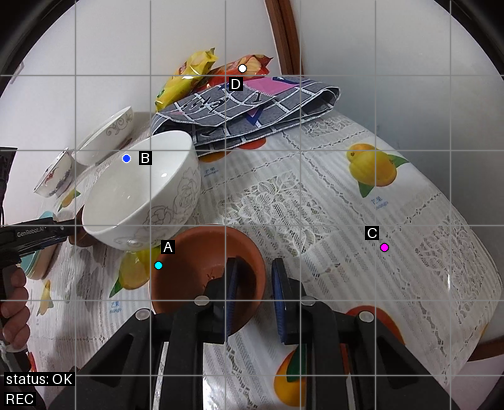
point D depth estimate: 12.1 in
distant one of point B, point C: Point B
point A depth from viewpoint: 4.2 in
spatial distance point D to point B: 11.5 in
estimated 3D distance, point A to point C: 6.1 in
